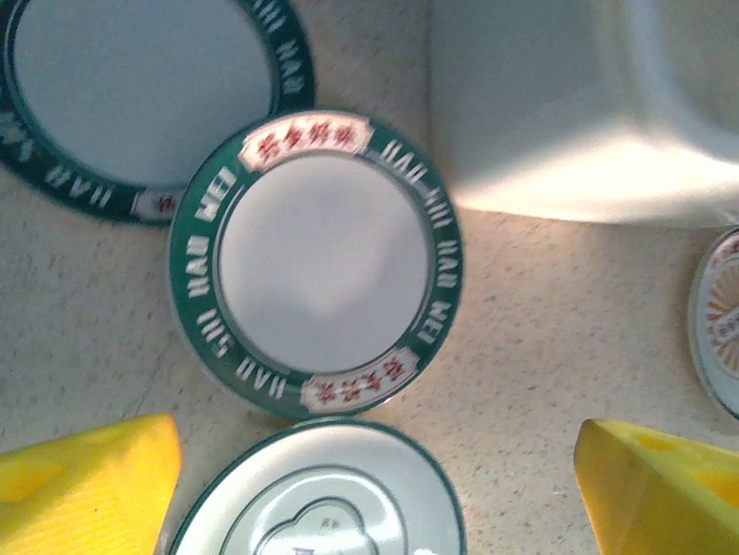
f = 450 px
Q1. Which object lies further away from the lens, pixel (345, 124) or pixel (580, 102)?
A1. pixel (345, 124)

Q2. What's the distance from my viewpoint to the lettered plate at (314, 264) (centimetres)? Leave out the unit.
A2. 28.3

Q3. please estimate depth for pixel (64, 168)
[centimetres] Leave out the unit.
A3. 23.1

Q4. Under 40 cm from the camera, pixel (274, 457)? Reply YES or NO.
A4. YES

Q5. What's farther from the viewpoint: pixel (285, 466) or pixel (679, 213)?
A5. pixel (679, 213)

